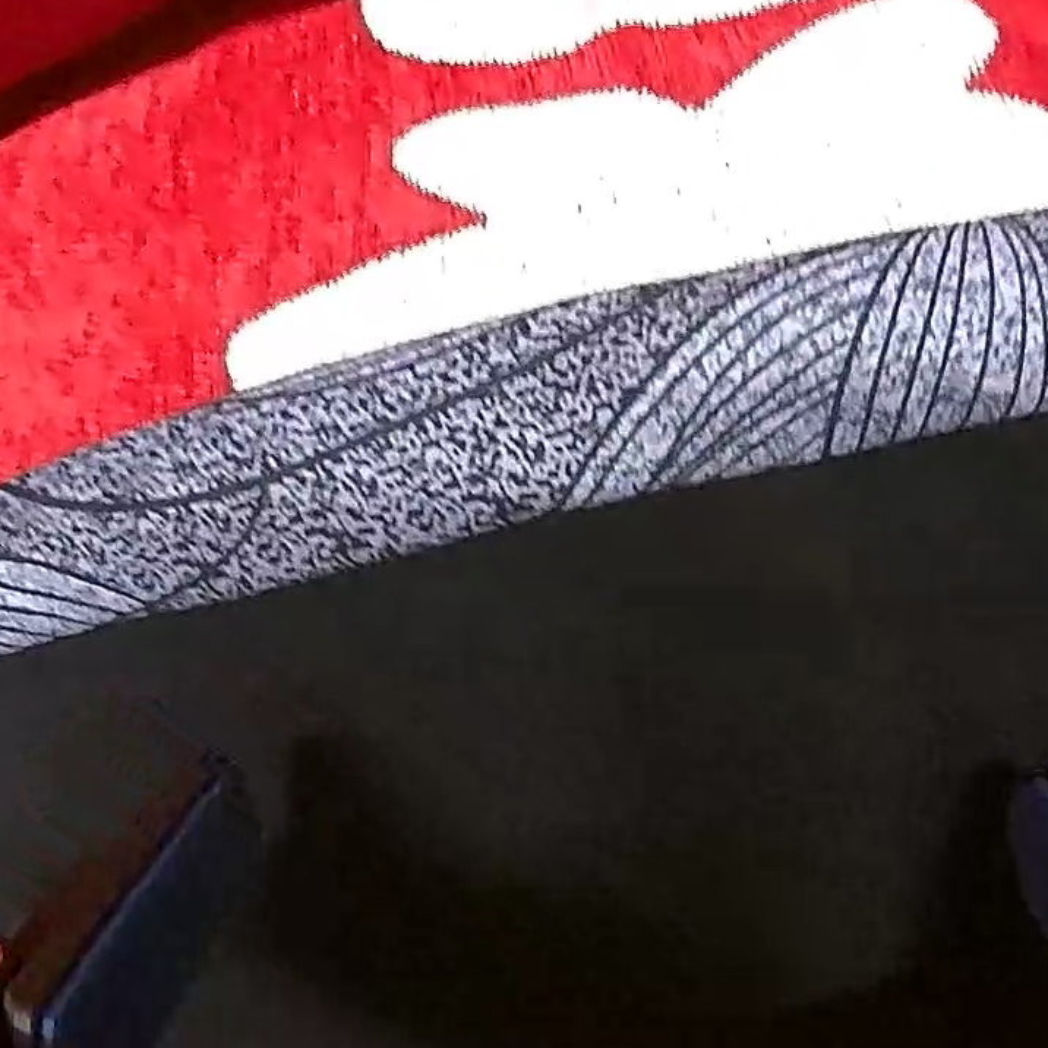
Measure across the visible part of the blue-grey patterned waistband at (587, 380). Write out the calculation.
Physical size: about 2.8 cm
Opposite edges: (569, 303), (616, 500)
Apparent size = sqrt((616 - 569)^2 + (500 - 303)^2) = 203 px
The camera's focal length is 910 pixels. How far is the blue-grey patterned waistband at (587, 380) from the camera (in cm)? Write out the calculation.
Distance from the camera = focal length * physical size / apparent size = 910 * 2.8 / 203 = 12.6 cm
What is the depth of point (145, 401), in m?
0.169
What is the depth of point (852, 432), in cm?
12.2
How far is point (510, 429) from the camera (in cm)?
12.3
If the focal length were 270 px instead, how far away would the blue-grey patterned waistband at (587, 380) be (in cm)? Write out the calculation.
Distance from the camera = focal length * physical size / apparent size = 270 * 2.8 / 203 = 3.7 cm
